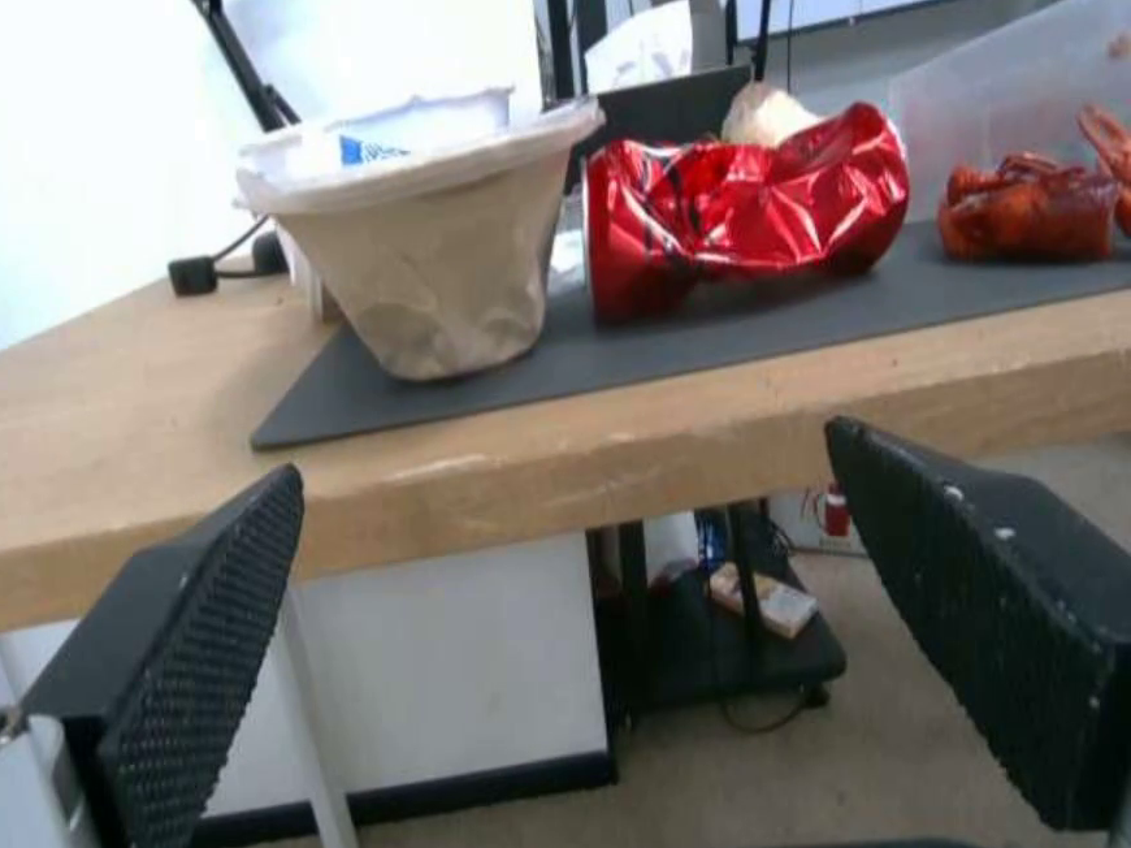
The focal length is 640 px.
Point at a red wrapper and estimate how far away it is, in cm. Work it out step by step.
Pixel: (709, 210)
Edge pixels: (588, 235), (908, 185)
Apparent size = √((908 - 588)² + (235 - 185)²) = 324 px
Real size ≈ 12.3 cm
Depth = focal length · real size / apparent size = 640 · 12.3 / 324 = 24.3 cm
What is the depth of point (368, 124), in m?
0.414
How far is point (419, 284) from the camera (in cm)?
20.8
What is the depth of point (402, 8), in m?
0.736
